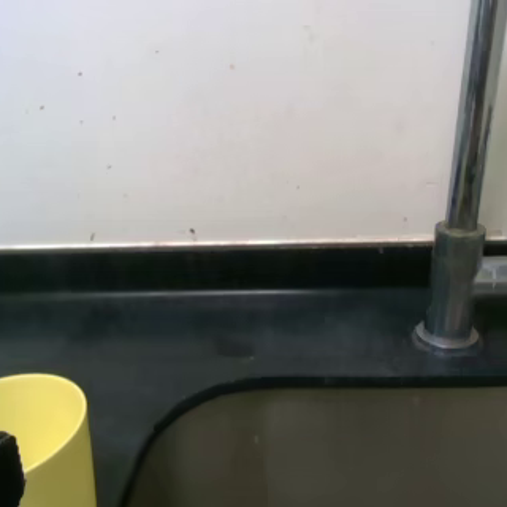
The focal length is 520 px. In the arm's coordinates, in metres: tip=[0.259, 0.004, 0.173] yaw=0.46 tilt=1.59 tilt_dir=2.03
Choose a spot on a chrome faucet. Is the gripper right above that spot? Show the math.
Chrome faucet: at (463, 238)
Going straight down, the gripper lands: below the picture
Error right in the picture ≈ 0.126 m
Error up in the picture ≈ 0.274 m
Picture right, in the arm's axes = (cos(yaw), sin(yaw)) = (cos(0.46), sin(0.46)) = (0.896, 0.444)
Picture up, in the arm's axes = (-sin(yaw), cos(yaw)) = (-0.444, 0.896)
Move = error right × picture right + error up × picture up = 0.126 × (0.896, 0.444) + 0.274 × (-0.444, 0.896) = (-0.009, 0.301) m
Goal = tip + move = (0.259, 0.004) + (-0.009, 0.301) = (0.250, 0.305) m
Length of the move = √((-0.009)² + 0.301²) = 0.301 m
Lined up (within 0.02 m)? 0.301 ≥ 0.02, so no
